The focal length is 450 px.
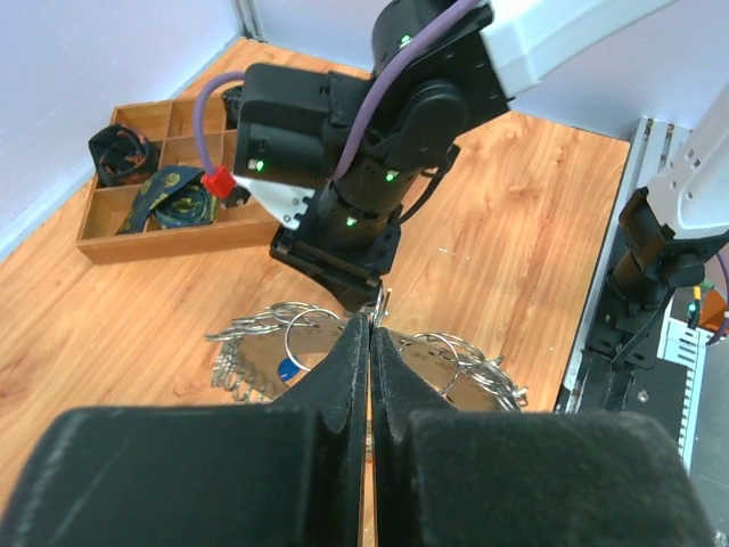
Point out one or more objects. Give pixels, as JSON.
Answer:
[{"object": "keyring", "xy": [257, 325]}, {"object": "blue tag", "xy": [287, 367]}]

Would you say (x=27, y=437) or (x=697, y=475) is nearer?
(x=697, y=475)

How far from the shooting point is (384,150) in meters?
0.264

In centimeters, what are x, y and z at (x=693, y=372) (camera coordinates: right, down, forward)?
(34.5, 10.1, 47.2)

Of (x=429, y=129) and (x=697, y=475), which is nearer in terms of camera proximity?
(x=429, y=129)

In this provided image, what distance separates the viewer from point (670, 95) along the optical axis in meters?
0.636

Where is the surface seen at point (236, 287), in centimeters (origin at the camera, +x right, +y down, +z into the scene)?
(-16.8, 1.3, 55.3)

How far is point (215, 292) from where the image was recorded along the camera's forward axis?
55.0 cm

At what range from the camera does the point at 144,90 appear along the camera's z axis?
721 mm

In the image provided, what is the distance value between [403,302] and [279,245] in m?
0.214

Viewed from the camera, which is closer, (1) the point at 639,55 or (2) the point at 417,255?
(2) the point at 417,255

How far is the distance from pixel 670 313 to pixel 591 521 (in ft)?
1.908

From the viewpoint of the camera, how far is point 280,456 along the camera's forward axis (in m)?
0.033

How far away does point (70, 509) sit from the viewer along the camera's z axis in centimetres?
3.0

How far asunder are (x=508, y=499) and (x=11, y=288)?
71.5 centimetres

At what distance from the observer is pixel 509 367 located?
484mm

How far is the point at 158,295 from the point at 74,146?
0.971ft

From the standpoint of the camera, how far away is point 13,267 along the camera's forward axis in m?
0.584
